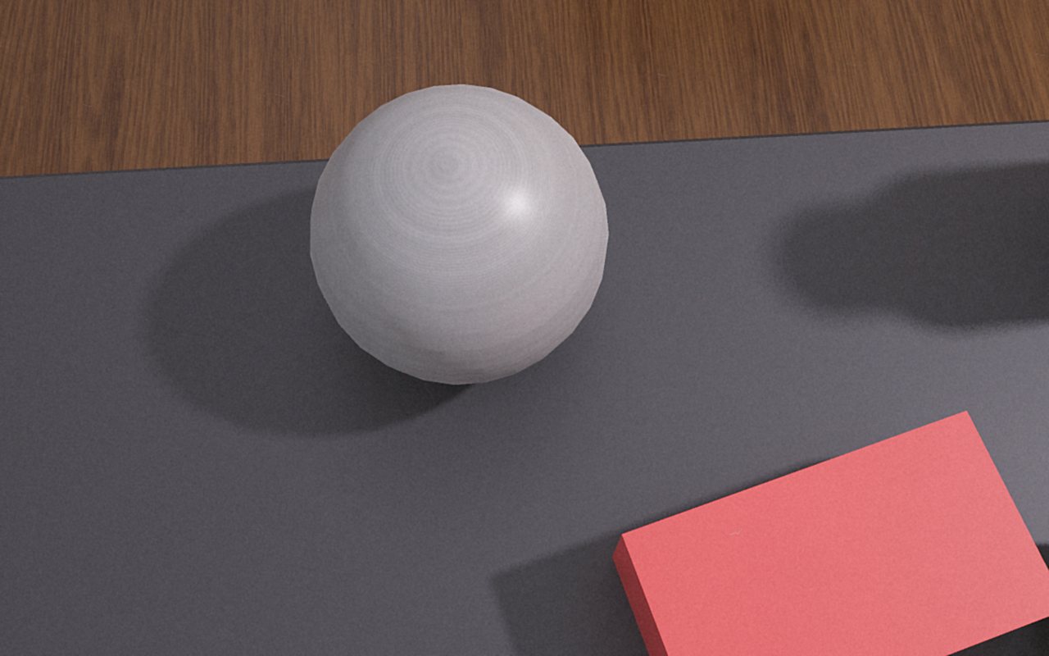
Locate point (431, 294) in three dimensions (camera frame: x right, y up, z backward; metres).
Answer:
(-0.018, 0.007, -0.219)

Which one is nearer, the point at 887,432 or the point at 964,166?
the point at 887,432

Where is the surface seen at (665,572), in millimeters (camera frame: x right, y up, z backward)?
(29, -50, -226)

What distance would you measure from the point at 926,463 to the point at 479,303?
3.97 inches

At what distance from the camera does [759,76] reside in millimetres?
1286

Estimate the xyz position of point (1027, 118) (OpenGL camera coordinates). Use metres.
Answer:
(0.576, 0.240, -1.264)

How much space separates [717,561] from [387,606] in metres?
0.078

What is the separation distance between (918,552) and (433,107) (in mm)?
135

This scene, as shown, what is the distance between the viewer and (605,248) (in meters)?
0.242

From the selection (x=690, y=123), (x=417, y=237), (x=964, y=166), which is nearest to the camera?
(x=417, y=237)

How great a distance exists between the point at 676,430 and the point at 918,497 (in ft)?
0.194

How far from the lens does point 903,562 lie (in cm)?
22.6

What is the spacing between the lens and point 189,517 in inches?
10.26

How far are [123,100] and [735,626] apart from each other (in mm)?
1218

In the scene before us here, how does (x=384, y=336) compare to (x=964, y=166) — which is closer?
(x=384, y=336)

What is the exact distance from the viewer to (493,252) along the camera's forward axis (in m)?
0.217

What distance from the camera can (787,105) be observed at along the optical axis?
1.272m

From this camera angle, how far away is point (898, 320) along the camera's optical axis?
10.90 inches

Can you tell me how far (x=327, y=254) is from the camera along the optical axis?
9.03 inches

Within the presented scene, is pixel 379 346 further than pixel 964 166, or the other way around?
pixel 964 166

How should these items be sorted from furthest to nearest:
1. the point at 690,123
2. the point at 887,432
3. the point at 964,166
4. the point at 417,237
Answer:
the point at 690,123, the point at 964,166, the point at 887,432, the point at 417,237

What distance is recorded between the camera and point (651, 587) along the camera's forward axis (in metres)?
0.225

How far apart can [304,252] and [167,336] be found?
1.58 inches
